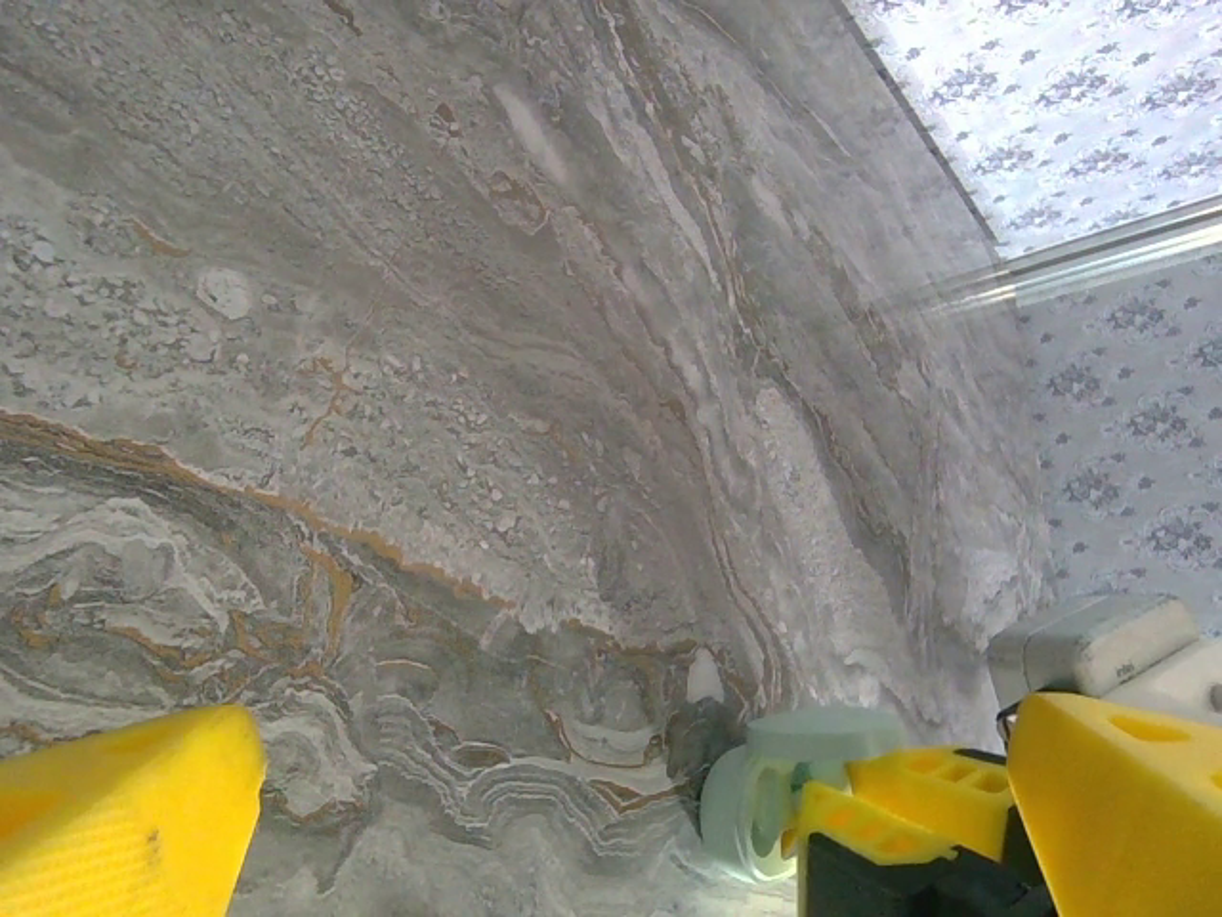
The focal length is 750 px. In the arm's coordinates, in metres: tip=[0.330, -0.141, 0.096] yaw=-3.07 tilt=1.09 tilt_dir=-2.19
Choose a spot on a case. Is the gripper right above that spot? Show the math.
Case: at (774, 791)
Spot straight below the gripper: (299, 723)
Gap right in the picture: about 0.147 m
Gap up in the picture: about -0.023 m
Picture right, in the arm's axes = (cos(yaw), sin(yaw)) = (cos(-3.07), sin(-3.07)) = (-0.997, -0.072)
Picture up, in the arm's axes = (-sin(yaw), cos(yaw)) = (0.072, -0.997)
Move = gap right * picture right + gap up * picture up = 0.147 * (-0.997, -0.072) + (-0.023) * (0.072, -0.997) = (-0.148, 0.012) m
Target = tip + move = (0.330, -0.141) + (-0.148, 0.012) = (0.182, -0.129) m
Distance to move = sqrt((-0.148)^2 + 0.012^2) = 0.148 m
Lined up (within 0.02 m)? 0.148 >= 0.02, so no
